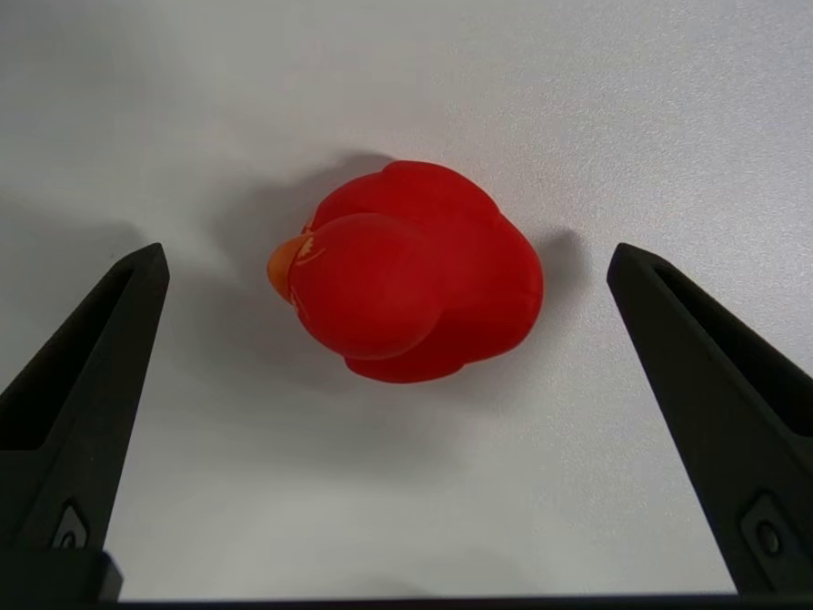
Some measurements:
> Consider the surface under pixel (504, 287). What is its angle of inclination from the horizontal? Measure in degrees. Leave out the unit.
17
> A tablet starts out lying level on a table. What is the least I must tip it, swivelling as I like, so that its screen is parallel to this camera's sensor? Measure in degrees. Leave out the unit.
13
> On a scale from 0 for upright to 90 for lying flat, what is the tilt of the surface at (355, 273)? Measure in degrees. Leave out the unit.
71
